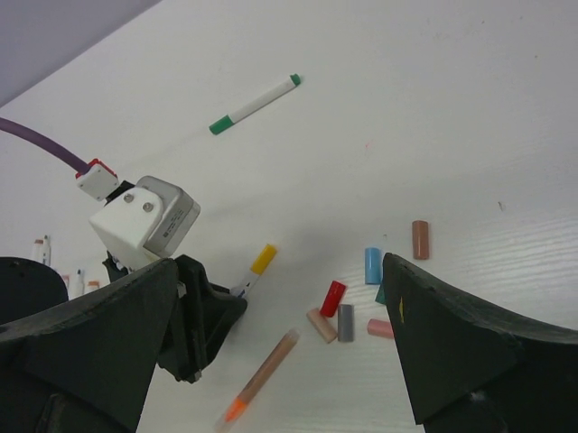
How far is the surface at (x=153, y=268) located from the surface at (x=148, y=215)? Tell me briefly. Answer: roughly 91 mm
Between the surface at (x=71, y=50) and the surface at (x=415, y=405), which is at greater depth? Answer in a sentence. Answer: I think the surface at (x=71, y=50).
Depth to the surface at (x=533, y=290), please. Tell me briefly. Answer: 246 mm or so.
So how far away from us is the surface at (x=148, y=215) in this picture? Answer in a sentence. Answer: I'd estimate 209 mm.
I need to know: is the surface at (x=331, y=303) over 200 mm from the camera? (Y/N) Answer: Y
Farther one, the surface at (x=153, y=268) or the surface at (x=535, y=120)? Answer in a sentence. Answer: The surface at (x=535, y=120) is deeper.
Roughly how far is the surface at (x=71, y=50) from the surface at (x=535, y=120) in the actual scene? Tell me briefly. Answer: About 727 mm apart.
